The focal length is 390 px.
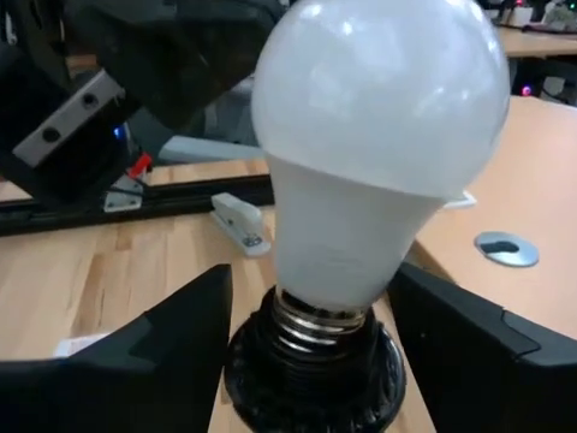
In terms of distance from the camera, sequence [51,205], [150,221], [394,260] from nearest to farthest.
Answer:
[394,260] → [51,205] → [150,221]

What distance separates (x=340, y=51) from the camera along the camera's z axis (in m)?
0.070

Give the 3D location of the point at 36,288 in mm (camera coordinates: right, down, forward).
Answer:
(-285, 81, 440)

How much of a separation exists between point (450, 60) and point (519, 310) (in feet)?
1.358

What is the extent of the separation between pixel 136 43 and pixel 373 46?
10.5 centimetres

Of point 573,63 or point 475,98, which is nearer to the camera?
point 475,98

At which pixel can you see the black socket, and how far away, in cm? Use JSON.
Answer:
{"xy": [311, 368], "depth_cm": 9.4}

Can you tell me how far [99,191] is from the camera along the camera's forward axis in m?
0.170

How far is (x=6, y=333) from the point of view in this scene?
381 mm

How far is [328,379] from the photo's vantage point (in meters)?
0.094

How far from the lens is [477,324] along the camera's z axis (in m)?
0.071

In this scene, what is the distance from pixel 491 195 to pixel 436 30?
62.2 centimetres

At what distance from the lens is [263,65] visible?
3.12 inches

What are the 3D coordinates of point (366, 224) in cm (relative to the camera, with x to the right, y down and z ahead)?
(1.5, 0.2, 7.9)

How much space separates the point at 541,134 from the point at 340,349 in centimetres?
97.7

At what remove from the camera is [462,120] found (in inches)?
2.75

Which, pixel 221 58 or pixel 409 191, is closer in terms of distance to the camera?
pixel 409 191

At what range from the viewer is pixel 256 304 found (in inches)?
16.44
